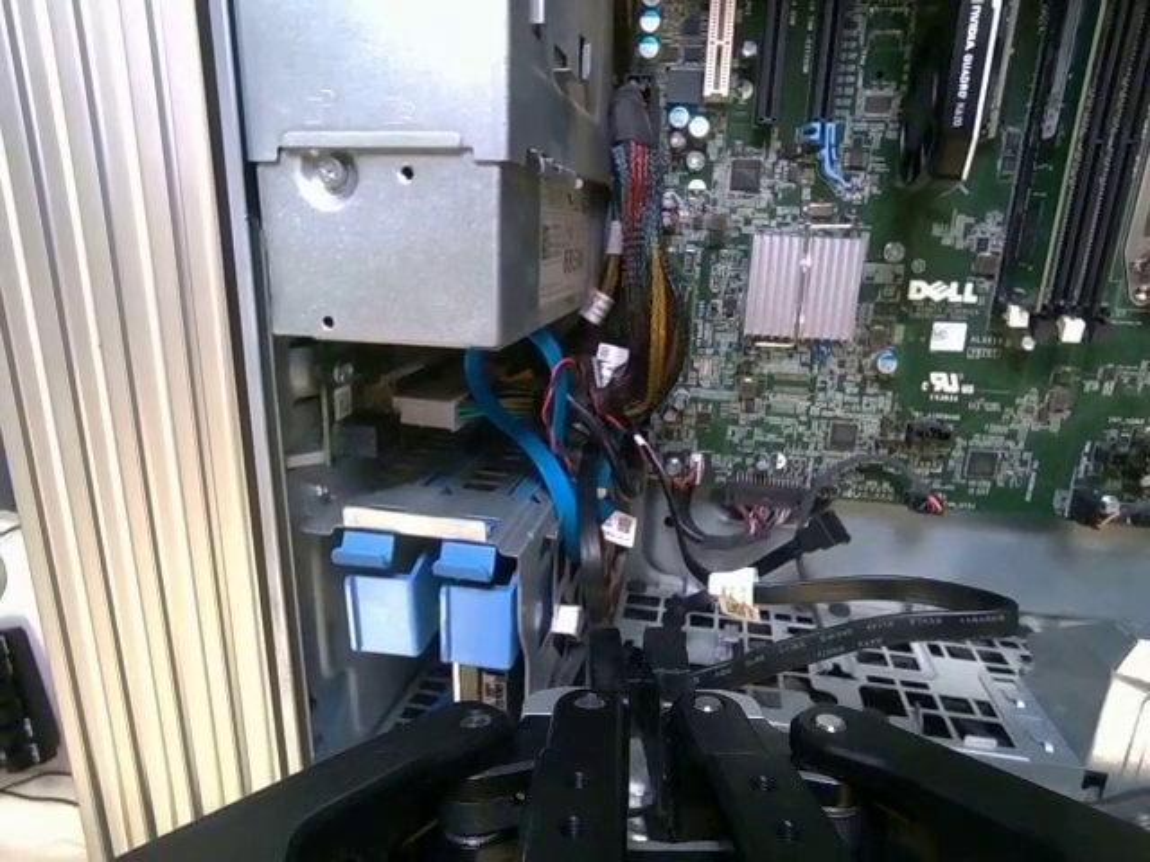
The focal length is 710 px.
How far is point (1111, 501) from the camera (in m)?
0.288
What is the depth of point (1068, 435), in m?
0.290
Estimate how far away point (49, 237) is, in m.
0.381
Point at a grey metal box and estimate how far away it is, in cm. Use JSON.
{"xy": [428, 142], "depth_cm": 16.2}
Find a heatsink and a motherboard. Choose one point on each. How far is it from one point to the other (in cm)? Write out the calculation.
Heatsink: pixel (804, 282), depth ≈ 28.4 cm
Motherboard: pixel (872, 273), depth ≈ 28.6 cm
Gap across the image ≈ 2.9 cm
Depth gap = 28.6 − 28.4 = 0.2 cm
Straight-line distance = √(gap across the image² + depth gap²) = √(2.9² + 0.2²) = 2.9 cm
